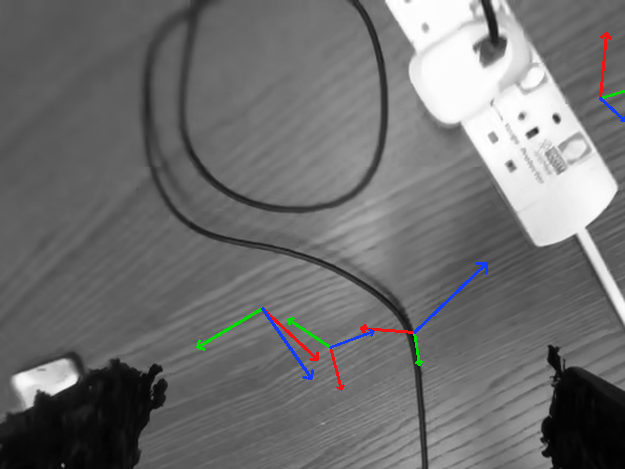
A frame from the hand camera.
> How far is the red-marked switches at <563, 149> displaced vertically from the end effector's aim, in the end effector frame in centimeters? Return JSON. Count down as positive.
{"down_cm": -0.7}
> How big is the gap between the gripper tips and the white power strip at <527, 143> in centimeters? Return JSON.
{"estimate_cm": 23.4}
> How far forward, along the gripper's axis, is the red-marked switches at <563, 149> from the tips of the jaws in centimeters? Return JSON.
{"estimate_cm": 19.9}
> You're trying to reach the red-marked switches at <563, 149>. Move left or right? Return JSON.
{"estimate": "right"}
